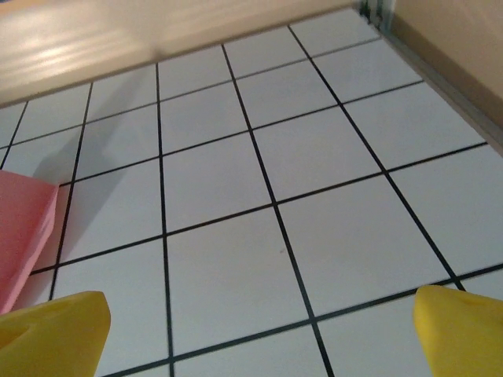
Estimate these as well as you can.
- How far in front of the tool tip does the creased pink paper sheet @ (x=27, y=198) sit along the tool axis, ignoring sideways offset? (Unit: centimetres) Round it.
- about 19 centimetres
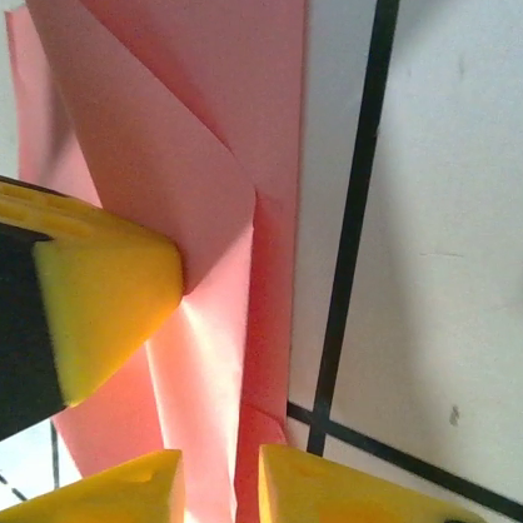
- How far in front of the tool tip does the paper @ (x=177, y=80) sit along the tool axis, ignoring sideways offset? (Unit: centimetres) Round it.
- about 5 centimetres
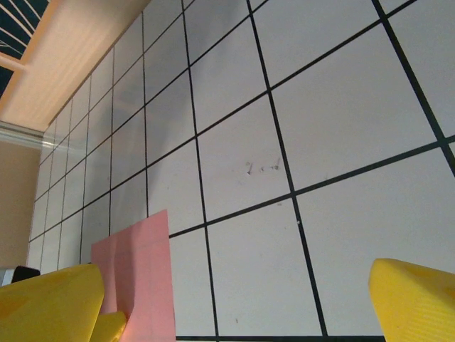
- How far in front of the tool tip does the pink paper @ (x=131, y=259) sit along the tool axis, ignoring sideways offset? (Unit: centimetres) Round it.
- about 20 centimetres
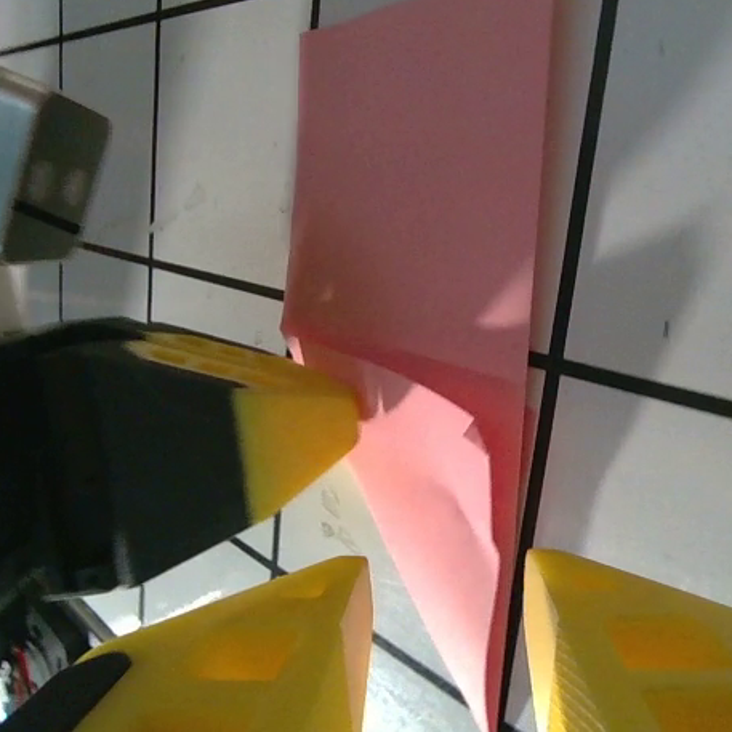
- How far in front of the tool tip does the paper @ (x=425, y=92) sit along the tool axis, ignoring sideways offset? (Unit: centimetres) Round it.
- about 12 centimetres
